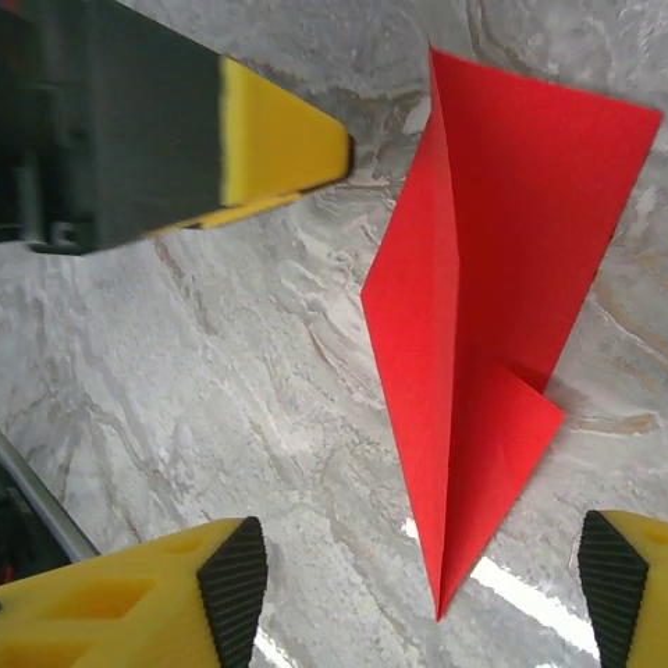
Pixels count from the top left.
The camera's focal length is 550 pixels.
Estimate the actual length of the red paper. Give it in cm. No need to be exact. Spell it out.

seventeen centimetres

